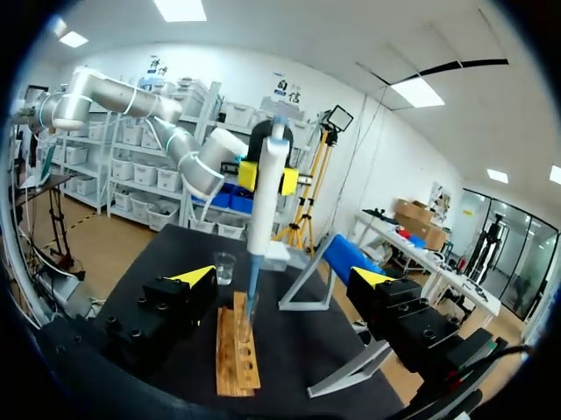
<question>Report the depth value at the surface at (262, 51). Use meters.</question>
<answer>1.904 m</answer>
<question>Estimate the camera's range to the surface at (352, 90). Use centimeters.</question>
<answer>232.8 cm</answer>
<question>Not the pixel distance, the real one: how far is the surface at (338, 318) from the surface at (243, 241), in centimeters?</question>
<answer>53.0 cm</answer>
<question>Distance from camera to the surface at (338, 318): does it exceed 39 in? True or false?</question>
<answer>false</answer>
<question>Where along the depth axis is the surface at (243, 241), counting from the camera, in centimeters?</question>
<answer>82.3 cm</answer>
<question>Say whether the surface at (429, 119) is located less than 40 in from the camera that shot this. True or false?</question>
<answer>false</answer>
